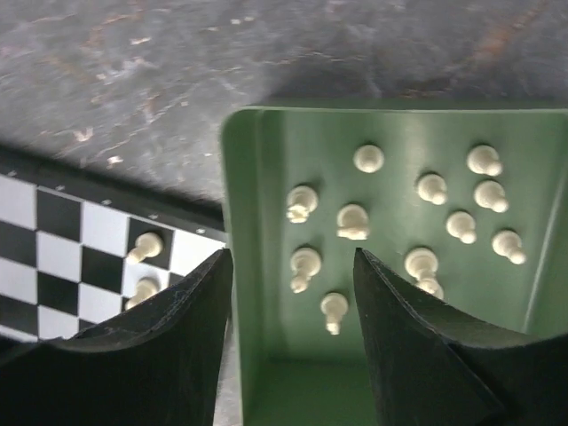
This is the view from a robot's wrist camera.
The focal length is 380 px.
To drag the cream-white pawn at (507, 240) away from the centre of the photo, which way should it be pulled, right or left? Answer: Right.
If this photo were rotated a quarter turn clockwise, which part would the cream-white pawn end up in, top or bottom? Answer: Bottom.
